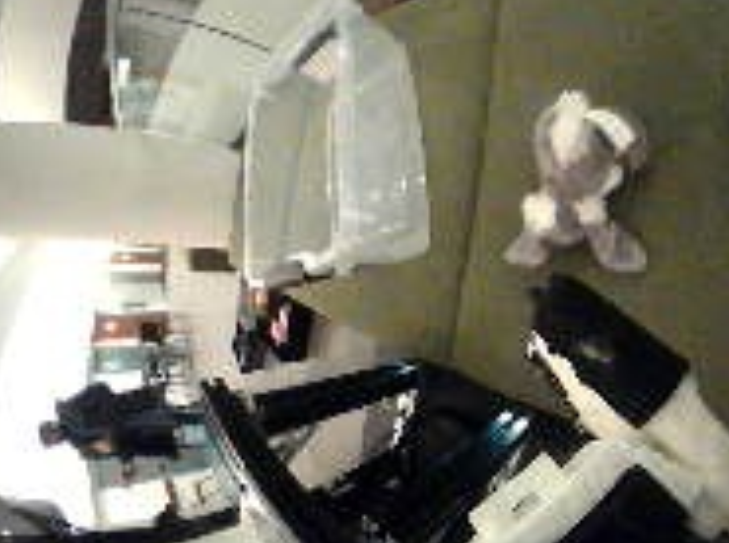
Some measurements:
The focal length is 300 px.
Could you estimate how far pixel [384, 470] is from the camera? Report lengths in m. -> ~0.564 metres
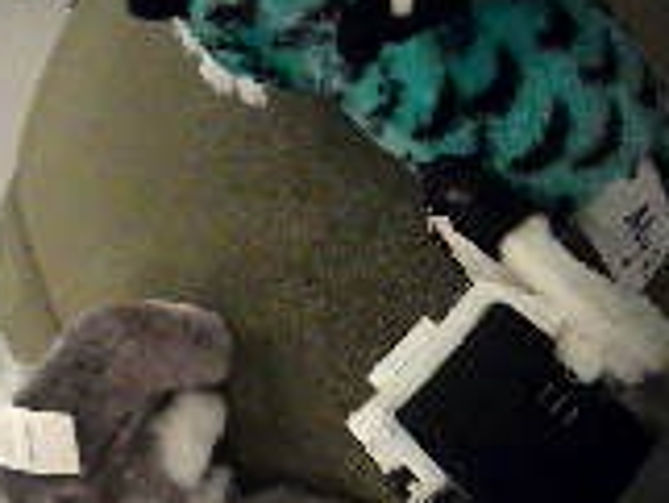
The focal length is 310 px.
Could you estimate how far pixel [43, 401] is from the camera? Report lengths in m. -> ~0.066 metres
